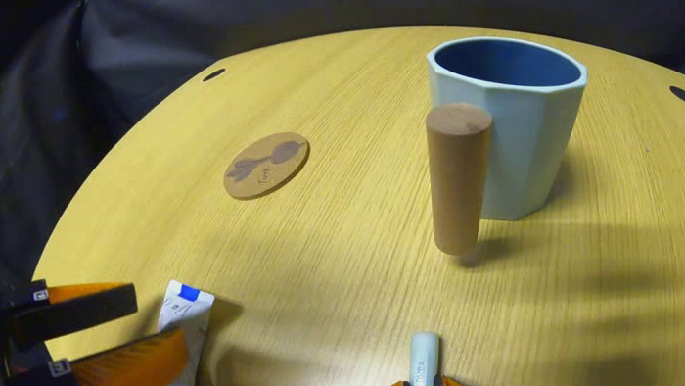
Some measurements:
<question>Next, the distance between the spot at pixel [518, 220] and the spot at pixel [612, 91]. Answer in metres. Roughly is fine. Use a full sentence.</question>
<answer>The direct distance between the spot at pixel [518, 220] and the spot at pixel [612, 91] works out to 0.26 meters.</answer>
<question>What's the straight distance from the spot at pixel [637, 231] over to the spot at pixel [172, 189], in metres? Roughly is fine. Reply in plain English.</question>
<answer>Straight-line distance, the spot at pixel [637, 231] to the spot at pixel [172, 189]: 0.43 meters.</answer>
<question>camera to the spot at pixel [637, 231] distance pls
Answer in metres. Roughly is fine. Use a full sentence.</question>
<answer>The spot at pixel [637, 231] lies at roughly 0.13 meters from the camera.</answer>
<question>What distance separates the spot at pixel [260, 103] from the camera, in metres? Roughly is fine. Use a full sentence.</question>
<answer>The distance from the camera to the spot at pixel [260, 103] is 0.40 meters.</answer>
